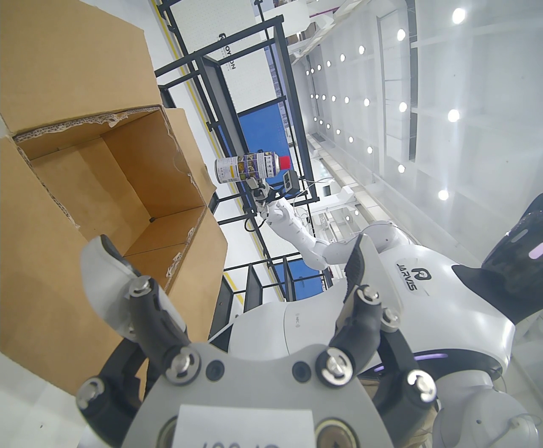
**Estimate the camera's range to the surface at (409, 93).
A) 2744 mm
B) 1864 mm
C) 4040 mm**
C

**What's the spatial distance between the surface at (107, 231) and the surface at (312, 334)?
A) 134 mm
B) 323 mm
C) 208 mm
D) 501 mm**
D

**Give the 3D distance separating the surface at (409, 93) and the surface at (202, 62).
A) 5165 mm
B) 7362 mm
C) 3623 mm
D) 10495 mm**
A

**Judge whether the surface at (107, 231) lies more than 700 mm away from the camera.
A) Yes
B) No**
B

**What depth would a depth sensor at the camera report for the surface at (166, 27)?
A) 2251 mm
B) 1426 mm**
A

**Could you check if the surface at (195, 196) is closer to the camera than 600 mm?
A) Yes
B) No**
A

